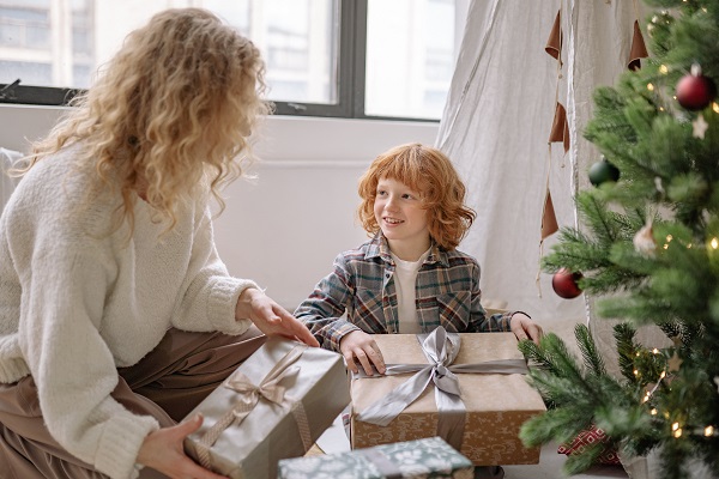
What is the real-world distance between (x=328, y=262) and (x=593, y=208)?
1.39 m

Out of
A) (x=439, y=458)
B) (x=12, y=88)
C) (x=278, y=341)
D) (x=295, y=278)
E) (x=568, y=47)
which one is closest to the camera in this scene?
(x=439, y=458)

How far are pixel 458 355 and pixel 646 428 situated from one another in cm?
51

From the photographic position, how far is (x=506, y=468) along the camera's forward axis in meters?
1.70

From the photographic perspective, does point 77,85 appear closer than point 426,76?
Yes

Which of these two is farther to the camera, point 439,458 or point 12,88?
point 12,88

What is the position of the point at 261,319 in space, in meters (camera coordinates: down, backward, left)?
(0.15, -1.50, 0.19)

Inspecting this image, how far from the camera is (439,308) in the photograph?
1860mm

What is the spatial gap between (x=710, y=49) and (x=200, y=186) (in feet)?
3.00

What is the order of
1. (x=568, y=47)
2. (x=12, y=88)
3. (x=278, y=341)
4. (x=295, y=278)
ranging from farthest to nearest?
(x=295, y=278) > (x=12, y=88) > (x=568, y=47) > (x=278, y=341)

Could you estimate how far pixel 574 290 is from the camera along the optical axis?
1302 millimetres

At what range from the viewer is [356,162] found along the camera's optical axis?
2.54 meters

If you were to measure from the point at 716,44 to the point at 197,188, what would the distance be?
0.92m

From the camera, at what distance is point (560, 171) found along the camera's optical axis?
2.21m

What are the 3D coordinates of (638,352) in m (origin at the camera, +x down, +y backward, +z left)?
(0.21, -1.43, -0.51)

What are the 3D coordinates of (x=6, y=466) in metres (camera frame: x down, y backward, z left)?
(0.41, -1.41, 0.63)

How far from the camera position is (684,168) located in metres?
1.14

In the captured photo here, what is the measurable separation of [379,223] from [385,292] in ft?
0.57

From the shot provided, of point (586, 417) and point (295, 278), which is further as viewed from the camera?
point (295, 278)

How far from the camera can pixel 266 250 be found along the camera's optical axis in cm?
245

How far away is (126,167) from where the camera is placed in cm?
131

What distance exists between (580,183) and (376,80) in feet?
3.94

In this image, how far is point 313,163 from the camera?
2461mm
